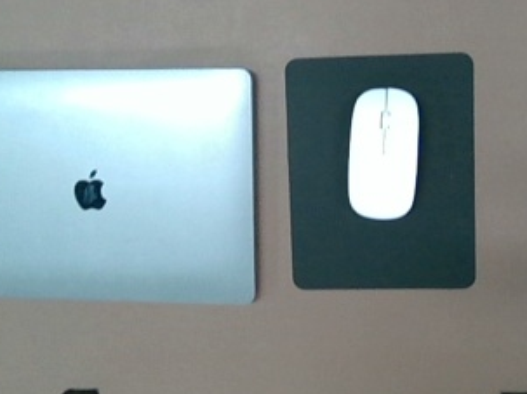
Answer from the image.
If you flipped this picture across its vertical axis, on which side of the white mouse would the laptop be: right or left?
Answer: right
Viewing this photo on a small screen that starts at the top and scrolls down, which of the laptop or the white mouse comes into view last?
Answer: the laptop
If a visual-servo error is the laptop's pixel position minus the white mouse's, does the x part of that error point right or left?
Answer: left
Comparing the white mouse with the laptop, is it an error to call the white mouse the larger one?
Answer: yes
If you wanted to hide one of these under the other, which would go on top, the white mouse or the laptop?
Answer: the laptop
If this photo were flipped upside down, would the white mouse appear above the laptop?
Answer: no
